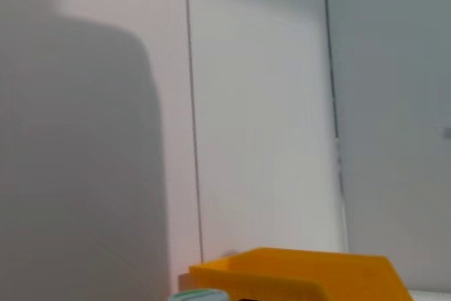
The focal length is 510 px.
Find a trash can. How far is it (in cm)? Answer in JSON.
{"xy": [303, 270], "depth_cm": 66.1}
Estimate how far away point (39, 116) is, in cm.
49.4
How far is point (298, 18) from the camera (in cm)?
86.9
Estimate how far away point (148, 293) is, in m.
0.57
